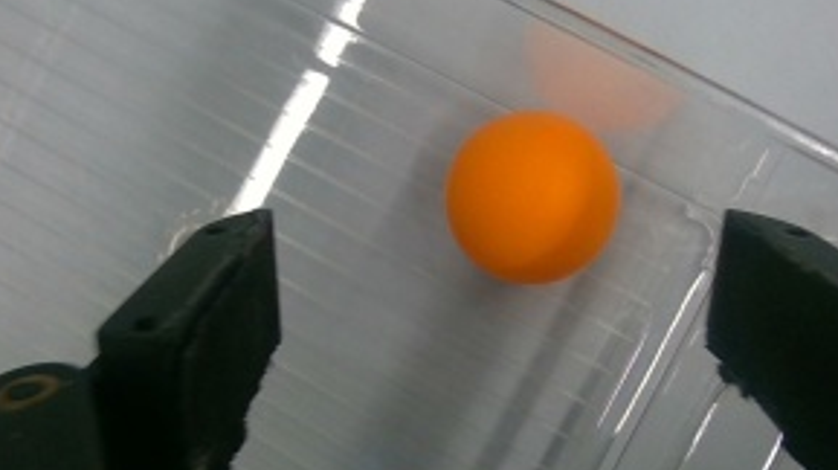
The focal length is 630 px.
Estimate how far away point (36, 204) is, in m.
0.185
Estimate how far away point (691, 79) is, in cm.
17.0
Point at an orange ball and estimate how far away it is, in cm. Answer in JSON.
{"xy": [532, 192], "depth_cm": 13.0}
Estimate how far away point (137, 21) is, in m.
0.184
